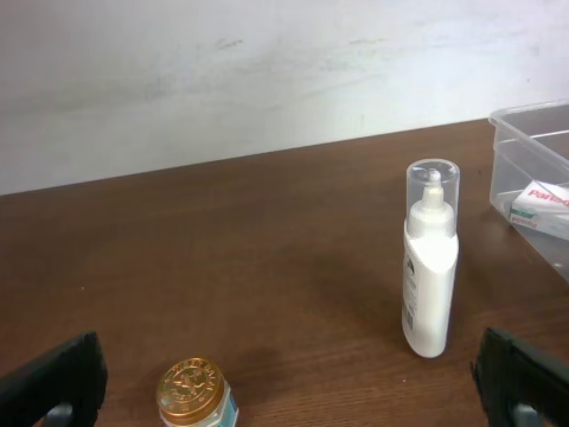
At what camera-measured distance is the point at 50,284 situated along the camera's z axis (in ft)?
1.38

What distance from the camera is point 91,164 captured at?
0.63 meters

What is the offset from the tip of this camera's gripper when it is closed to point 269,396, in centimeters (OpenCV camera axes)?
(-1.2, 9.5, 17.5)

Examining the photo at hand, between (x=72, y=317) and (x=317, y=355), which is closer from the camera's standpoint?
(x=317, y=355)

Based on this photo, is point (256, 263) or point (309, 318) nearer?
point (309, 318)

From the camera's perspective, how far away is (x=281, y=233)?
436mm

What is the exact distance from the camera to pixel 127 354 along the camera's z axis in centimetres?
32.2

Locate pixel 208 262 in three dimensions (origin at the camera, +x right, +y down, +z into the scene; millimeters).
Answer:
(-81, 52, 410)

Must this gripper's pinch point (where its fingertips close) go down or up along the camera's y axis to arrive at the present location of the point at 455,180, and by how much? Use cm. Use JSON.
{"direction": "up", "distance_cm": 5.3}

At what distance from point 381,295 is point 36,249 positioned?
425 millimetres

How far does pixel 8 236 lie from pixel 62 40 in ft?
0.91

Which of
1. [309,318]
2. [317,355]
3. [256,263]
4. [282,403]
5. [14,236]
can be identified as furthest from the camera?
[14,236]

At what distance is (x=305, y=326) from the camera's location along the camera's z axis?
319 millimetres

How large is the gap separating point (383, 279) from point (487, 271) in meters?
0.09

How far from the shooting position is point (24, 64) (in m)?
0.55

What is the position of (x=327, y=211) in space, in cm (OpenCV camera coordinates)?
(5.1, -0.2, 45.7)

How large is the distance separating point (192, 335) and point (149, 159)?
0.38m

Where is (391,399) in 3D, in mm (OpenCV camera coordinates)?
(72, 124, 255)

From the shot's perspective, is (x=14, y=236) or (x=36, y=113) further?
(x=36, y=113)

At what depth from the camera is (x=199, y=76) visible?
565 mm

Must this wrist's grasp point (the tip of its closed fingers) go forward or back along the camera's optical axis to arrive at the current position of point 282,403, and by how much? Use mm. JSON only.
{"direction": "forward", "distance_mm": 169}

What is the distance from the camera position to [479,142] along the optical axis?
1.804ft

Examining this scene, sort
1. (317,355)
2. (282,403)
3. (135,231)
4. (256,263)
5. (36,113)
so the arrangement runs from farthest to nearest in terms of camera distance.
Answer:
(36,113)
(135,231)
(256,263)
(317,355)
(282,403)

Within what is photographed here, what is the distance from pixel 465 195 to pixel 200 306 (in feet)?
1.05

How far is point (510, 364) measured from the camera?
0.264 feet

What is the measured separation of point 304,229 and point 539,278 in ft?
0.76

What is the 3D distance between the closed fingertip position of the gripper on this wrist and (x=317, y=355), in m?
0.21
